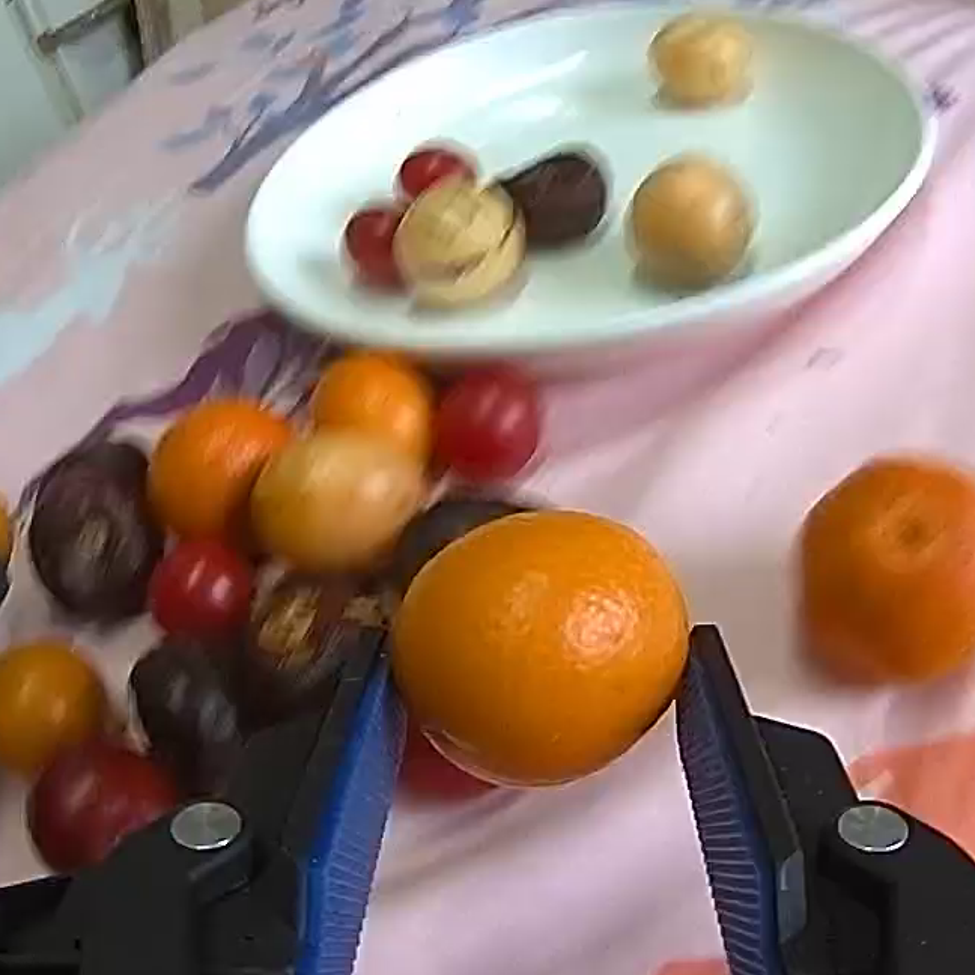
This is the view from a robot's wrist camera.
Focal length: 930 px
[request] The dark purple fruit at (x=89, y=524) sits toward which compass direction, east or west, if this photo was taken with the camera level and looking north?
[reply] west
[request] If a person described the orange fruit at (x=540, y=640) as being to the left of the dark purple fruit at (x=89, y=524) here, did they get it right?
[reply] no
